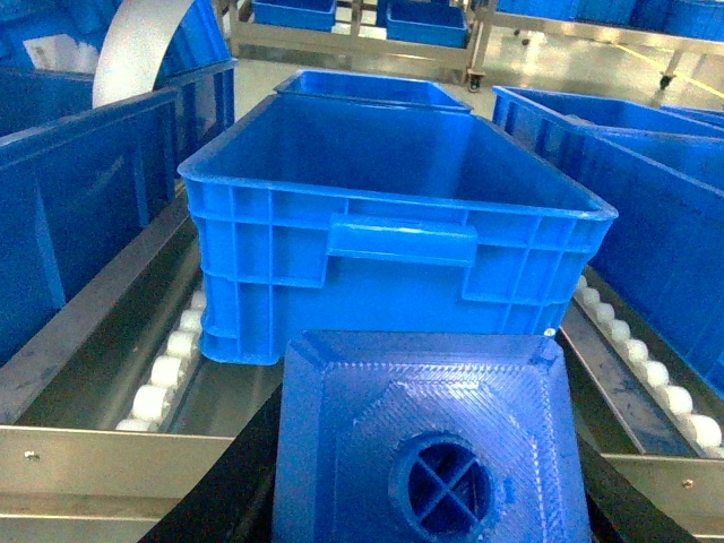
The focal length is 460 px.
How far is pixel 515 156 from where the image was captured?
0.523 meters

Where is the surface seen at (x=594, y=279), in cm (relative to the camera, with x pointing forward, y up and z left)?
(62.2, 0.3, -30.5)

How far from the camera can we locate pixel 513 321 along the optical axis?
373 millimetres

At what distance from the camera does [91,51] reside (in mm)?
665

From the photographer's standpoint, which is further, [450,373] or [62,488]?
[62,488]

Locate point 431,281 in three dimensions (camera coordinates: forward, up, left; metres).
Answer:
(0.349, 0.001, -0.046)

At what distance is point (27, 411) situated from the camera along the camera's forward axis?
306 mm

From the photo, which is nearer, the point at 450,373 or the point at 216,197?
the point at 450,373

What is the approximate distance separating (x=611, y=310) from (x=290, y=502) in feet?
1.886

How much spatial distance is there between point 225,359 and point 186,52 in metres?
0.624

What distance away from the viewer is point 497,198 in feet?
1.848

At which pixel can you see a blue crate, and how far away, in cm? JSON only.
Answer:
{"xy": [385, 204], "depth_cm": 31.4}

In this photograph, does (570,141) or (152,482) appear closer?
(152,482)

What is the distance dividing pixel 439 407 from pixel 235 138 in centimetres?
40.7

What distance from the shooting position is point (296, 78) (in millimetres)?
906

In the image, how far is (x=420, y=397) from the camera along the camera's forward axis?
2.54 inches

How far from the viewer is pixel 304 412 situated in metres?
0.064

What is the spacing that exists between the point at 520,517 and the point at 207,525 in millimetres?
42
